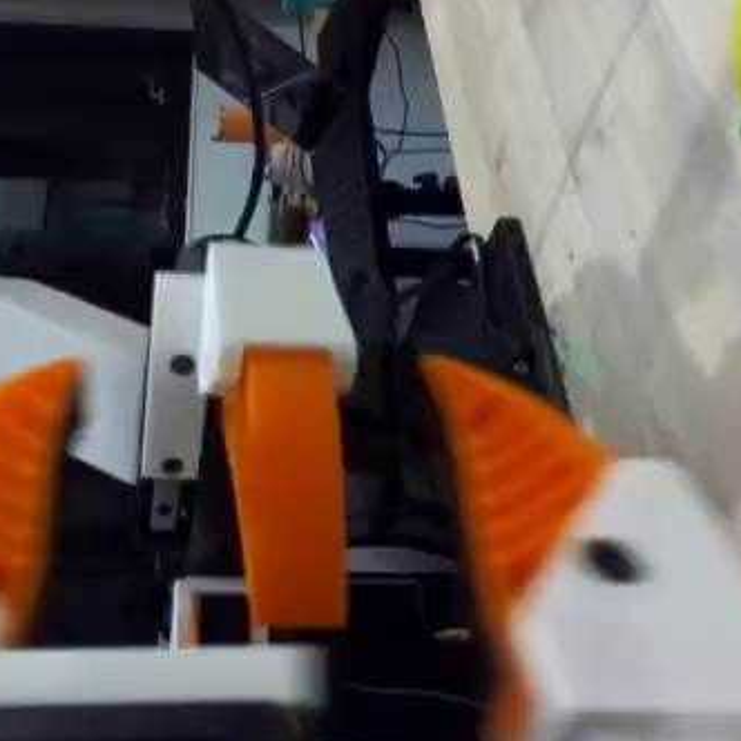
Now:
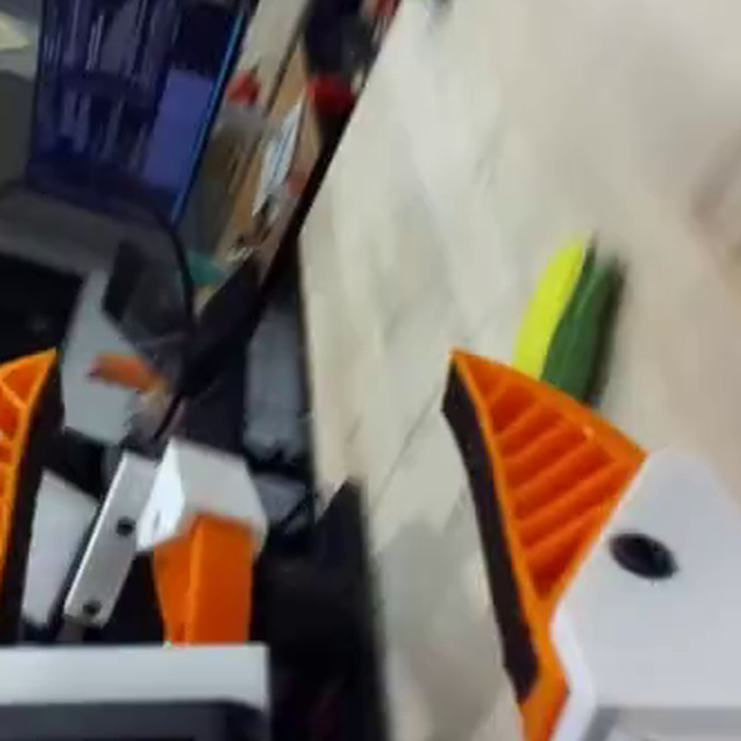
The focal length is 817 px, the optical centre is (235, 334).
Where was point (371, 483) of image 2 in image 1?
[532, 216]
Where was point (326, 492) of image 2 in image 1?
[480, 231]
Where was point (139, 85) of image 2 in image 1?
out of view
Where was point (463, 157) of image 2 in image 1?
out of view
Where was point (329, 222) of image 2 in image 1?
out of view
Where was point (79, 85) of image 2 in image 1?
out of view
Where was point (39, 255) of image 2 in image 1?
[141, 18]
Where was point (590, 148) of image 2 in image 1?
out of view
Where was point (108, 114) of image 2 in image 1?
out of view
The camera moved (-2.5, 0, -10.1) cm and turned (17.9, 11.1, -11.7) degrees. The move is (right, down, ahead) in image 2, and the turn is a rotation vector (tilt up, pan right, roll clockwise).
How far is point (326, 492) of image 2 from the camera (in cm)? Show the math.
Match in image 1: (480, 231)
Lens distortion: small
Without the rotation = (480, 231) rotated by (-17.9, -11.1, 11.7) degrees = (307, 522)
Parallax in y = 522 - 492 = 30 px
Pixels from centre = 522 - 334 = 188 px
Depth = (focal length * move down - pixels from centre * move ahead) / parallax = (817 * 0 - 188 * (-10.1)) / 30 = (0 - (-1898.8)) / 30 = 1898.8 / 30 = 63.3 cm
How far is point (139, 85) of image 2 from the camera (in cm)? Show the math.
Match in image 1: out of view, so can't triangulate
Depth by eye ≈ 165.4 cm
